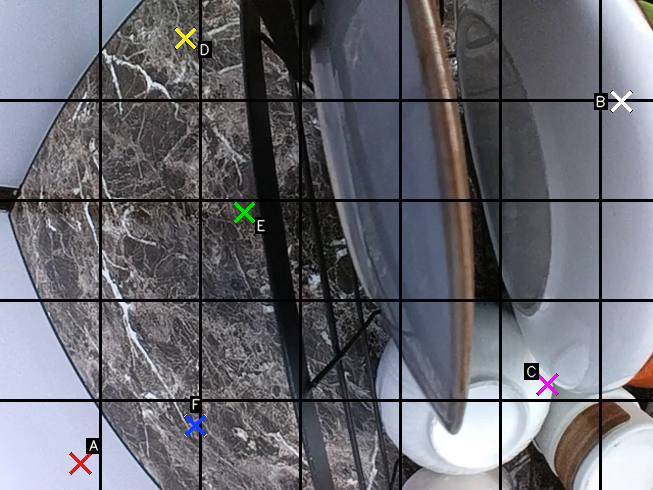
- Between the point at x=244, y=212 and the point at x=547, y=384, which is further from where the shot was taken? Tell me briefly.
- the point at x=244, y=212
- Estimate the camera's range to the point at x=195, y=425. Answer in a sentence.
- It's 11.5 inches away.
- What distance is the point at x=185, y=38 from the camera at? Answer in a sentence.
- I'd say 11.5 inches.
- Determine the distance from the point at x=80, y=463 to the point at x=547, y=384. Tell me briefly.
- Somewhere around 18.3 inches.
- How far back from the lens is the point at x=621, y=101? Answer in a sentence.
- I'd say 1.9 inches.
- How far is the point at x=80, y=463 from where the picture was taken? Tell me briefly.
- About 10.8 inches from the camera.
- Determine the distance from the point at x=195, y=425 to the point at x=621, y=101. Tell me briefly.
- Straight line: 14.7 inches.
